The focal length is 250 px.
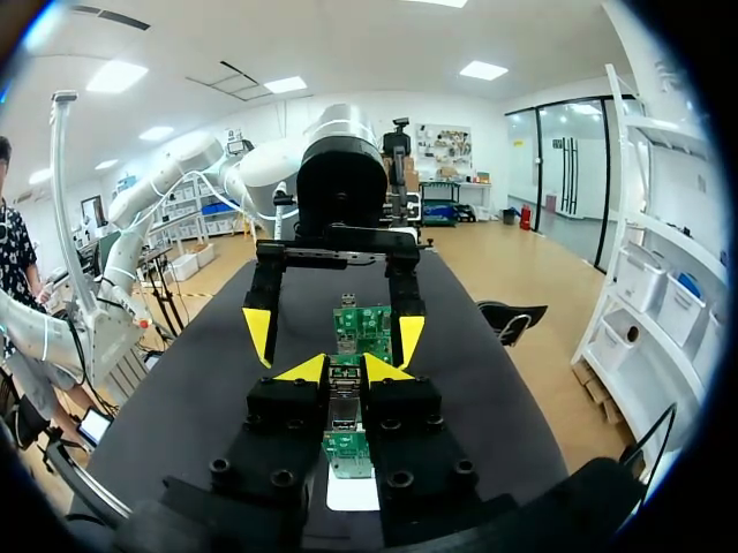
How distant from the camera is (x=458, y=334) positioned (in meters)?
0.419

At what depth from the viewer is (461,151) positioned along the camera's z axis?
12.277 ft

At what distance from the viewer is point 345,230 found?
178 mm

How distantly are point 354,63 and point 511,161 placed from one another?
342.7cm

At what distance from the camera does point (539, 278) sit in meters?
1.970

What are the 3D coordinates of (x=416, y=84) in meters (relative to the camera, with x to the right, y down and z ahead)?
(1.110, -3.233, 3.260)

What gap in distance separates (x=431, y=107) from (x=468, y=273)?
3196 millimetres

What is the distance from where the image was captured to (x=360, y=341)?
288 mm

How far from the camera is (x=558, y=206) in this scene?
286.3cm

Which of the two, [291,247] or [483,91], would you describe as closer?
[291,247]

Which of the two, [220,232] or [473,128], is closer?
[473,128]

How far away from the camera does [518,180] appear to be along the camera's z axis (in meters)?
3.691

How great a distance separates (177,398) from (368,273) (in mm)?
565

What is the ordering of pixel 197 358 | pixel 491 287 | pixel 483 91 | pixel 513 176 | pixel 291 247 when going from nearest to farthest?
pixel 291 247 < pixel 197 358 < pixel 491 287 < pixel 483 91 < pixel 513 176

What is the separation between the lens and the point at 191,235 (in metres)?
4.282

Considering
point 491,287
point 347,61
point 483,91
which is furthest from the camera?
point 483,91

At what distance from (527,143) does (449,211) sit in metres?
2.165

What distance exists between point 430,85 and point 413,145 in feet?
4.121

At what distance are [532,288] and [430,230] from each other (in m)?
1.934

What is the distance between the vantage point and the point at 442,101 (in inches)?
134.29

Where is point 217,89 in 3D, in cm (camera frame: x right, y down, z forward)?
(-216.8, -286.9, 262.5)

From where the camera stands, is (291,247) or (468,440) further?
(468,440)

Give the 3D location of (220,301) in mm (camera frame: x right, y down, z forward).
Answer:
(-359, 88, 587)
